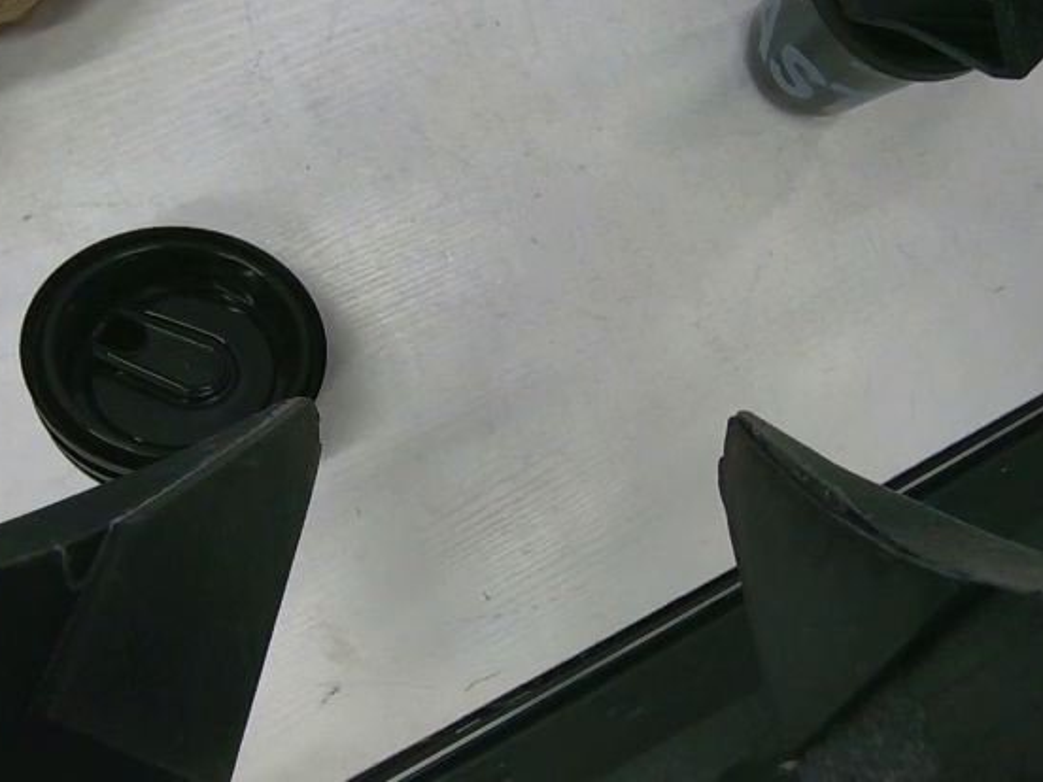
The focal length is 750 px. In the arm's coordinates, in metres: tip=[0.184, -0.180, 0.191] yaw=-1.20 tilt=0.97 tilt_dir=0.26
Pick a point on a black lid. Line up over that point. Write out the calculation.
Black lid: at (165, 333)
Where the gripper would land: (468, 407)
Error right in the picture ≈ -0.107 m
Error up in the picture ≈ 0.026 m
Picture right, in the arm's axes = (cos(yaw), sin(yaw)) = (cos(-1.20), sin(-1.20)) = (0.362, -0.932)
Picture up, in the arm's axes = (-sin(yaw), cos(yaw)) = (0.932, 0.362)
Move = error right · picture right + error up · picture up = -0.107 · (0.362, -0.932) + 0.026 · (0.932, 0.362) = (-0.015, 0.109) m
Goal = tip + move = (0.184, -0.180) + (-0.015, 0.109) = (0.169, -0.071) m
Distance to move = √((-0.015)² + 0.109²) = 0.110 m
Lined up before moving (within 0.02 m)? 0.110 ≥ 0.02, so no
